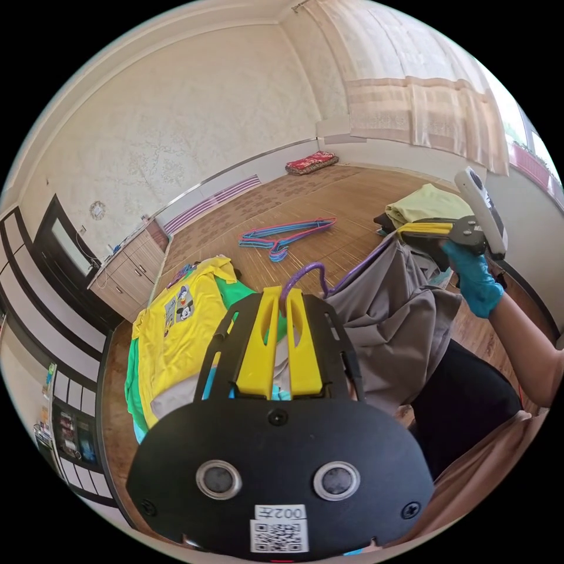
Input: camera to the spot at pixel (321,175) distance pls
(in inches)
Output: About 54.7 inches.
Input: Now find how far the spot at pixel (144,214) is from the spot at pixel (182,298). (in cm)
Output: approx 170.4 centimeters
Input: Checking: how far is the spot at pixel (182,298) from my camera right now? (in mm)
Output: About 611 millimeters from the camera.
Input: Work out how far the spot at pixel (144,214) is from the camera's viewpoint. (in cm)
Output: The camera is 140.7 centimeters from the spot at pixel (144,214).
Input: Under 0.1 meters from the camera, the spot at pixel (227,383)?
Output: yes
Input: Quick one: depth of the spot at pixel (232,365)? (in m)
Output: Roughly 0.068 meters from the viewpoint.
